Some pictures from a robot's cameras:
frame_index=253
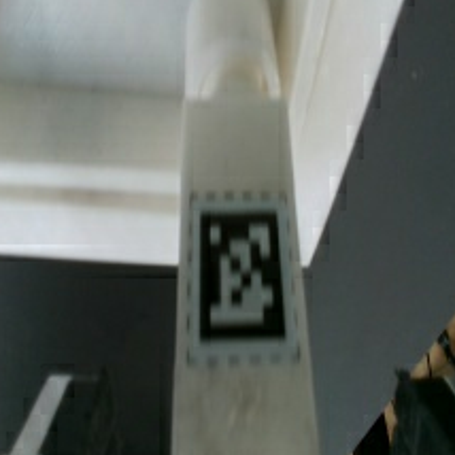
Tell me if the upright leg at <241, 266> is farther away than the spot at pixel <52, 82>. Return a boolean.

False

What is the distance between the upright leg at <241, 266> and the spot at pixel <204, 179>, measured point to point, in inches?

My estimate is 0.7 inches.

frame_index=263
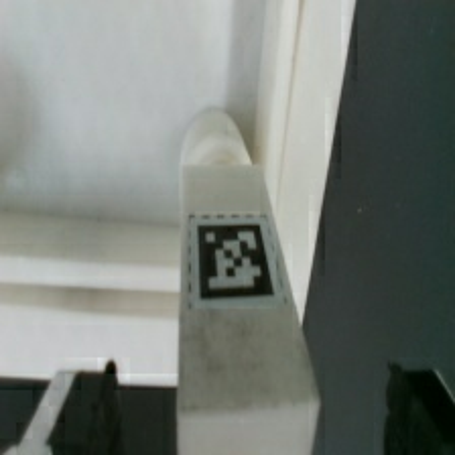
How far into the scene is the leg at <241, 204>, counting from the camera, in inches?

That's 4.2 inches.

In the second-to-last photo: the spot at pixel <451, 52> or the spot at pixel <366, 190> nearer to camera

The spot at pixel <451, 52>, I think.

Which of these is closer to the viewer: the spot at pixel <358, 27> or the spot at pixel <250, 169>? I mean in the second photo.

The spot at pixel <250, 169>, it seems.

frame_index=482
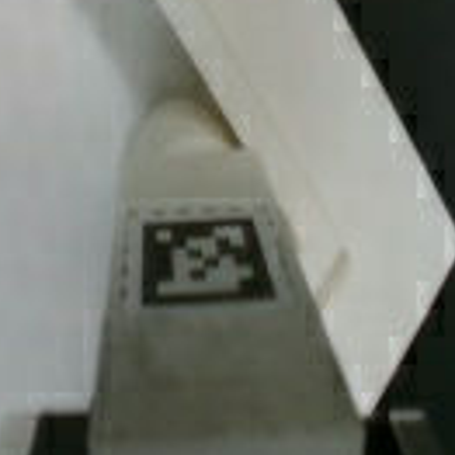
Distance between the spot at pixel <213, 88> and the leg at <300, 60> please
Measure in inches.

Roughly 0.8 inches in a straight line.

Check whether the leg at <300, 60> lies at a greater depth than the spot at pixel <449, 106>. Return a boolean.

False

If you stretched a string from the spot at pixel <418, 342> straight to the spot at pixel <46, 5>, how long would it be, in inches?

Looks like 4.8 inches.

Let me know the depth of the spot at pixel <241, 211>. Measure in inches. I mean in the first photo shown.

3.4 inches, roughly.

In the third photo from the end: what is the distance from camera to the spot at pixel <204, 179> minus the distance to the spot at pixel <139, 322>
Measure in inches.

-5.4 inches.

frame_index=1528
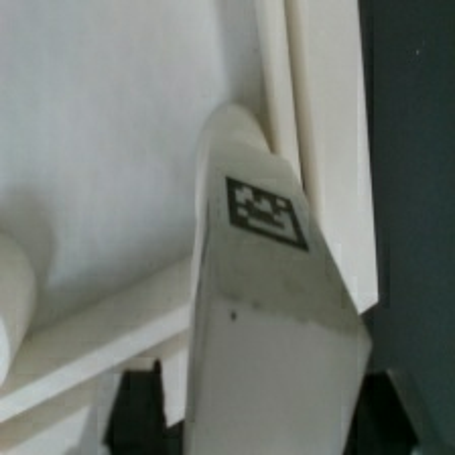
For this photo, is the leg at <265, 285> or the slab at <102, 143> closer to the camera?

Going with the leg.

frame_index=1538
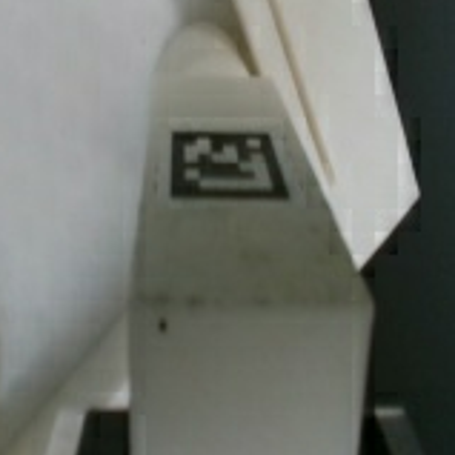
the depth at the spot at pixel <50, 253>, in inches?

It's roughly 6.0 inches from the lens.

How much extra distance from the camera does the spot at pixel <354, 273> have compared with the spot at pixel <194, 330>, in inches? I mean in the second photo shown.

4.4 inches behind.

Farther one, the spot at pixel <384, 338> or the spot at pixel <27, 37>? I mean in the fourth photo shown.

The spot at pixel <384, 338> is further away.

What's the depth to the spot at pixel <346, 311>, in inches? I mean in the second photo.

About 7.7 inches from the camera.

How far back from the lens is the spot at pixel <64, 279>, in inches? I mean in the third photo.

About 5.9 inches from the camera.

